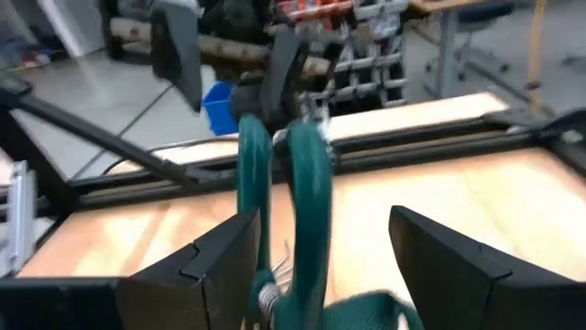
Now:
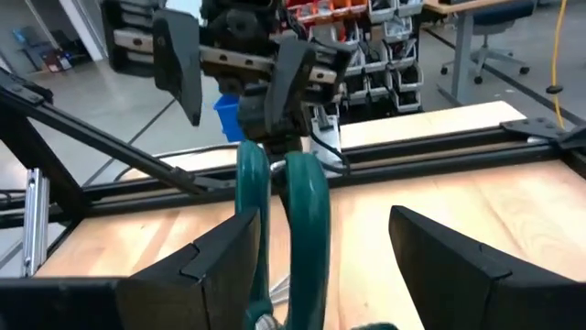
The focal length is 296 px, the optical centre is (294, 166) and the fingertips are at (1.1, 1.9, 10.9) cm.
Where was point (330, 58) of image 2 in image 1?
[324, 49]
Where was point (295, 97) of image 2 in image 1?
[290, 86]
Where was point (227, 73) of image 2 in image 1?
[224, 62]
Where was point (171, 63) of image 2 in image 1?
[169, 52]
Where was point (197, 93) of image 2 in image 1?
[197, 81]
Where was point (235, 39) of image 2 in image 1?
[232, 28]
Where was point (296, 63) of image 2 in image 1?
[291, 53]
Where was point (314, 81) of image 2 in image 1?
[307, 72]
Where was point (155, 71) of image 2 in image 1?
[152, 60]
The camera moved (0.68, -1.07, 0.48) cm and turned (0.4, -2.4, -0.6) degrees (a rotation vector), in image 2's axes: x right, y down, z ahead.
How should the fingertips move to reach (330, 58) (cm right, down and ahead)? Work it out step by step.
Same point in image 1: (324, 49)
Lens distortion: small
Corrected for the turn = (324, 49) rotated by (-0.4, 2.4, 0.6) degrees = (338, 51)
Disparity in x = 338 − 330 = 8 px, too small to triangulate
Depth by eye ≈ 25.0 cm
Right of the camera = (x − centre x) × depth / focal length = (330 − 294) × 25.0 / 296 = 3.0 cm
Down from the camera = (y − centre y) × depth / focal length = (58 − 166) × 25.0 / 296 = -9.1 cm
From the fingertips = (right, down, depth) − fingertips = (3.0, -9.1, 25.0) − (1.1, 1.9, 10.9) = (1.9, -11.0, 14.1) cm
Between the fingers? no
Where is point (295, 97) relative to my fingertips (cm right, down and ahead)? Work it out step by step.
Same point in image 1: (290, 86)
Lens distortion: small
Corrected for the turn = (290, 86) rotated by (-0.4, 2.4, 0.6) degrees = (303, 88)
Disparity in y = 88 − 97 = -9 px, too small to triangulate
Depth by eye ≈ 23.9 cm
Right of the camera = (x − centre x) × depth / focal length = (295 − 294) × 23.9 / 296 = 0.1 cm
Down from the camera = (y − centre y) × depth / focal length = (97 − 166) × 23.9 / 296 = -5.6 cm
From the fingertips = (right, down, depth) − fingertips = (0.1, -5.6, 23.9) − (1.1, 1.9, 10.9) = (-1.0, -7.5, 13.0) cm
Between the fingers? no
